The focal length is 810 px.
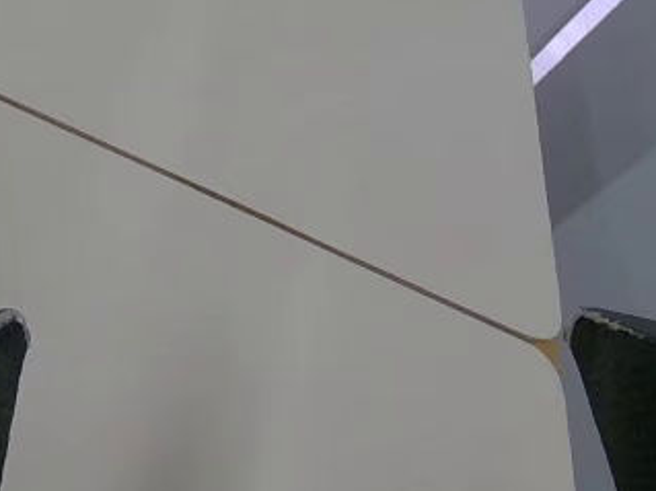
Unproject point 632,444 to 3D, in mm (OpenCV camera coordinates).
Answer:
(33, 22, 91)

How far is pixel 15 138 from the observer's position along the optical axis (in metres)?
0.235

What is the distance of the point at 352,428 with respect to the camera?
9.29 inches

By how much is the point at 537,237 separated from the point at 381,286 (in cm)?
9.5

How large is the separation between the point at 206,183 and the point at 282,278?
0.041 m

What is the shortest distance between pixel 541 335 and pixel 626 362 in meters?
0.217

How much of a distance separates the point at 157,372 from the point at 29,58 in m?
0.117

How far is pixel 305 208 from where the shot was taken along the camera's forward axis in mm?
281

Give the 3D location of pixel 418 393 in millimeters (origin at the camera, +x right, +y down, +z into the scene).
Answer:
(28, 47, 257)

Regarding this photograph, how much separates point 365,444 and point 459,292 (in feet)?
0.267

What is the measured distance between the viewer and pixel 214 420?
214 millimetres

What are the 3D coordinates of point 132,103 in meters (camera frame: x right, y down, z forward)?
(-0.066, -0.048, 0.267)

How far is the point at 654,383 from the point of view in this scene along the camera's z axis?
8.6 centimetres

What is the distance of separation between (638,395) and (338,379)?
15.9 centimetres

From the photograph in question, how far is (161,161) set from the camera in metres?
0.259

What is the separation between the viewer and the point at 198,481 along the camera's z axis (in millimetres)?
201

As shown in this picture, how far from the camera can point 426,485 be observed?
0.774 ft

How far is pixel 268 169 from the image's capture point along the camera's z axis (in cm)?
28.3
